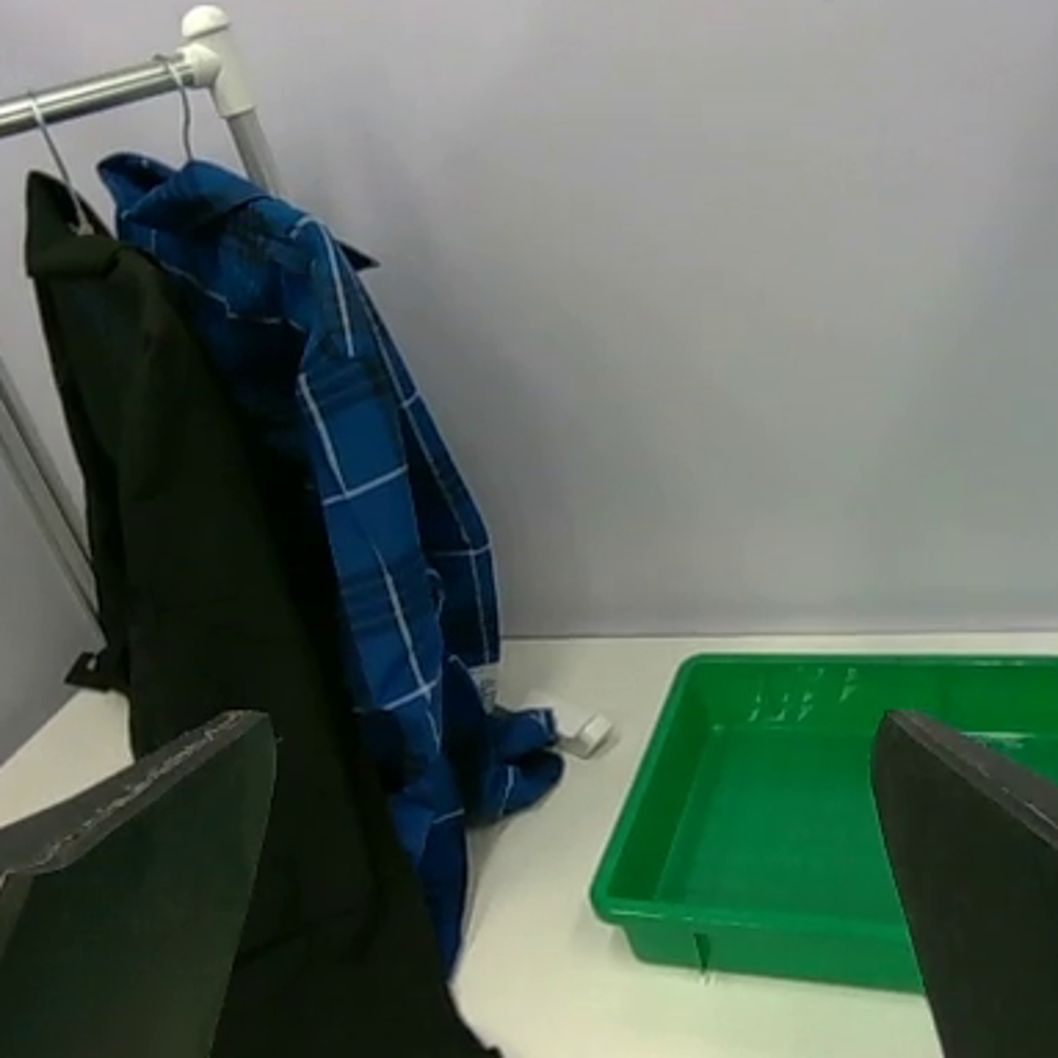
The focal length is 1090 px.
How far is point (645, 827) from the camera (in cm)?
69.2
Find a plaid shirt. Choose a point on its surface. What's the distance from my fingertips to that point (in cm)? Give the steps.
Where the fingertips would meet: pixel (567, 730), depth ~ 14.9 cm
Plaid shirt: pixel (266, 272), depth ~ 65.4 cm
Ahead = object depth - fingertip depth = 65.4 - 14.9 = 50.5 cm
Right of the fingertips ~ -18.9 cm
Down from the fingertips ~ -21.2 cm
Straight-line distance = sqrt(ahead**2 + right**2 + down**2) = sqrt(50.5**2 + (-18.9)**2 + (-21.2)**2) = 57.9 cm
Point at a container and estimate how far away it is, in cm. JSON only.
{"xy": [744, 866], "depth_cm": 70.2}
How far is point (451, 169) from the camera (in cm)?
79.6
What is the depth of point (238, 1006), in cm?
59.3
